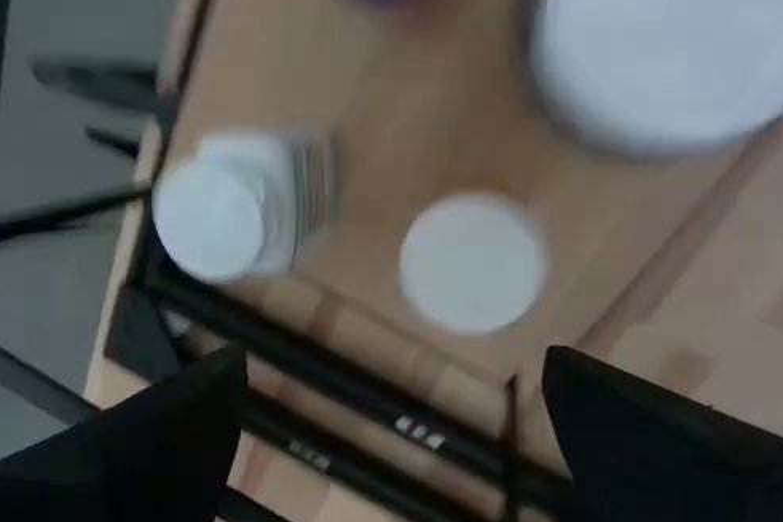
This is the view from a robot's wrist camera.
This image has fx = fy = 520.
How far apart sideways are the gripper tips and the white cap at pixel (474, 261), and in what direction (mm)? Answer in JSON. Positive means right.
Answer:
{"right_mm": 24}
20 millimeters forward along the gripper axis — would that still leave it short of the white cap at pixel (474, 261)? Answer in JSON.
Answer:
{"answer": true}
